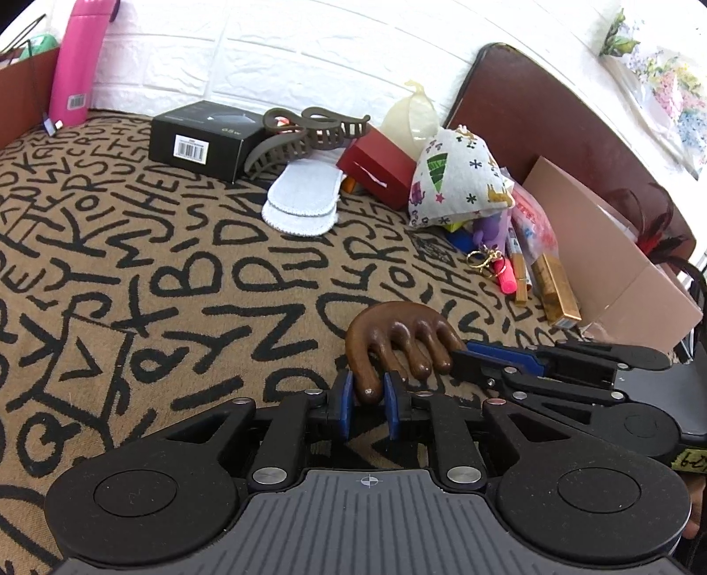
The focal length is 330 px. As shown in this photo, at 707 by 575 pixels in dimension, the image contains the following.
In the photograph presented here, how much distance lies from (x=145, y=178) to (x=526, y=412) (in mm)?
310

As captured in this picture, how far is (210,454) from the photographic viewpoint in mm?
64

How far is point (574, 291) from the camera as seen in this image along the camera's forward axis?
337 mm

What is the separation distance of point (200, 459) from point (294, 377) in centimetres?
9.6

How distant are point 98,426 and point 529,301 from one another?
366 mm

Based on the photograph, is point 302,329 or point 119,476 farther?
point 302,329

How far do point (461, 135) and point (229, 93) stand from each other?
299 mm

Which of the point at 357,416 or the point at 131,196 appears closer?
the point at 357,416

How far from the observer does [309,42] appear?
1.042 feet

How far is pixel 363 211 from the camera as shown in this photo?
31.5 centimetres

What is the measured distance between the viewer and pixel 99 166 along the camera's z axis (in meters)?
0.211

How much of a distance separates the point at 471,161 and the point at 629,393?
0.245m

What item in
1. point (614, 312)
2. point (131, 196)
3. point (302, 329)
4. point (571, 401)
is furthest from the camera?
point (614, 312)

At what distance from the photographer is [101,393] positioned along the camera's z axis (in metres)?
0.106

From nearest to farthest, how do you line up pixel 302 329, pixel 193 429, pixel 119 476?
pixel 119 476 < pixel 193 429 < pixel 302 329

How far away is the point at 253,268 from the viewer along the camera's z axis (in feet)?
0.654

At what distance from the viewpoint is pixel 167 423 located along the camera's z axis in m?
0.113

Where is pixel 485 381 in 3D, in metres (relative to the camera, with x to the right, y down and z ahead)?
(0.069, 0.047, 0.180)

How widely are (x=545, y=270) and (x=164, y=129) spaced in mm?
411

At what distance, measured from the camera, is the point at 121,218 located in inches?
7.19

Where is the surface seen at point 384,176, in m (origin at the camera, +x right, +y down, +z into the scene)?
(0.018, -0.126, 0.319)

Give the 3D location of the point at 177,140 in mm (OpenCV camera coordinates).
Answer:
(-172, -145, 239)

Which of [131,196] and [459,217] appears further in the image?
[459,217]
